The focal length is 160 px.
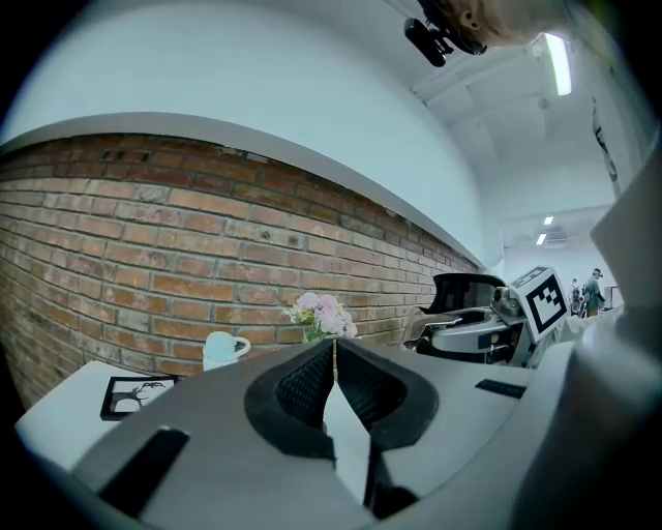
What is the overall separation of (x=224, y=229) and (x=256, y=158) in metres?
0.245

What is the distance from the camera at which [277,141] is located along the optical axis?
12.87 inches

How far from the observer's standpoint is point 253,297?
15.81 inches

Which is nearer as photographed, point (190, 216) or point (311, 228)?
point (190, 216)

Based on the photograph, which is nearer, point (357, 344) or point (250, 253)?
point (357, 344)

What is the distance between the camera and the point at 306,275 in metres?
0.485

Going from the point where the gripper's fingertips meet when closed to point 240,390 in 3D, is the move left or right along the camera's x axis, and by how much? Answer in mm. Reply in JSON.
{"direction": "left", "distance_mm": 41}

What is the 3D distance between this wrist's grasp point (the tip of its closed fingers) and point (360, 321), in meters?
0.516

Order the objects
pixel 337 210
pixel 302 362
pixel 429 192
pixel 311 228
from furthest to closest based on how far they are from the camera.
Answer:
1. pixel 429 192
2. pixel 337 210
3. pixel 311 228
4. pixel 302 362

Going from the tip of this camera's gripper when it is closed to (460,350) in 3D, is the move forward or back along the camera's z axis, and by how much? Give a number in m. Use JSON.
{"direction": "forward", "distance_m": 0.030}

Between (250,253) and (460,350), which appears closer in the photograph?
(460,350)

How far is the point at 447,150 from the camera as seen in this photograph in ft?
3.093

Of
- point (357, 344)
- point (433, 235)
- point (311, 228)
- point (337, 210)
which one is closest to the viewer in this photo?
point (357, 344)

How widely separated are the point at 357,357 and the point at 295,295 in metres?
0.410

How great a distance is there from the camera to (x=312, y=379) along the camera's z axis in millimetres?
71

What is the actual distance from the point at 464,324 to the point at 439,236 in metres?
0.900

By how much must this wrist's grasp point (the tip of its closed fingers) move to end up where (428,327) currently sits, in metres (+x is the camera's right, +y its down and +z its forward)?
(0.120, 0.031, 0.068)

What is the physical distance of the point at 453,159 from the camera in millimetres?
1009

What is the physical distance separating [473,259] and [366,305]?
1506 millimetres

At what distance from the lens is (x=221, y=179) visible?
1.190ft

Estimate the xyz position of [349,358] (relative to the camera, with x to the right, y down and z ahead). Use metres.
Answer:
(0.010, 0.055, 0.082)

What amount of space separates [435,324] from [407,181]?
0.583m

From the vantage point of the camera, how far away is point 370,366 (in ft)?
0.213

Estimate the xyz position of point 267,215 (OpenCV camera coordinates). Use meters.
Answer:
(-0.190, -0.141, 0.431)

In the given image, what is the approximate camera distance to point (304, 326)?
1.544 feet

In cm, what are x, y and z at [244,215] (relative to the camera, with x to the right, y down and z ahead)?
(-24.6, -13.5, 39.8)

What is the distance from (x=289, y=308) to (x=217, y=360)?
9.27 inches
